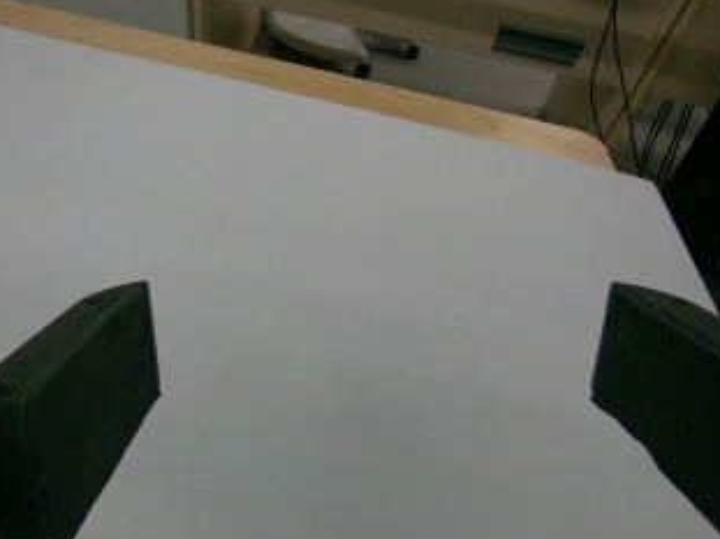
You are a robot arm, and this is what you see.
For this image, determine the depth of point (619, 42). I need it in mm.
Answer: ~1191mm
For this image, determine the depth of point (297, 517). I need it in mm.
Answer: ~154mm
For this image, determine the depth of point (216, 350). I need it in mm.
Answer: ~191mm
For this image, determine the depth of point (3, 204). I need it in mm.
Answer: ~225mm
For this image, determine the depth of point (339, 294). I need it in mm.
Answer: ~223mm
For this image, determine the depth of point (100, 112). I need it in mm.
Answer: ~295mm
